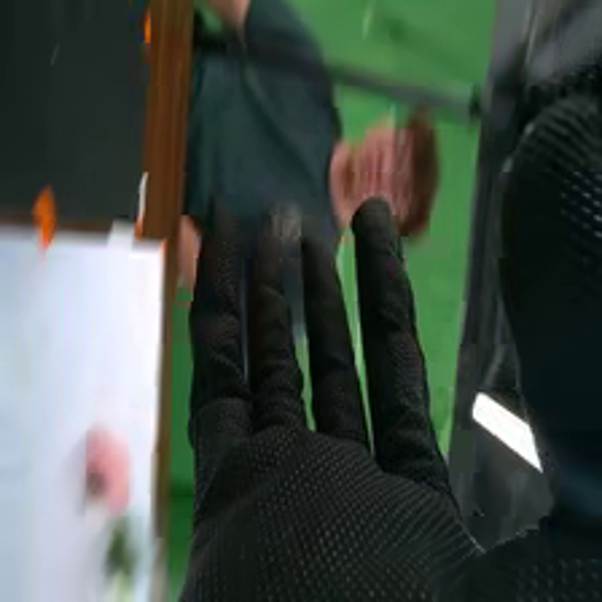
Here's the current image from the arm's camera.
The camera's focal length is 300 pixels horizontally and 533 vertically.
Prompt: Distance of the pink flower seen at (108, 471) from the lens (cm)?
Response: Depth: 25.4 cm.

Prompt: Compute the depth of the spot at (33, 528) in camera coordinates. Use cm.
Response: I'd estimate 20.1 cm.

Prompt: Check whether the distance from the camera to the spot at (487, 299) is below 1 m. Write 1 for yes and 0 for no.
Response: 0

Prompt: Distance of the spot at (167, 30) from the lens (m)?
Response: Close to 0.370 m.

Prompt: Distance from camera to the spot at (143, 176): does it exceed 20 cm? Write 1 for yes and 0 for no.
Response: 1

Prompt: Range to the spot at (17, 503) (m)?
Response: I'd say 0.188 m.

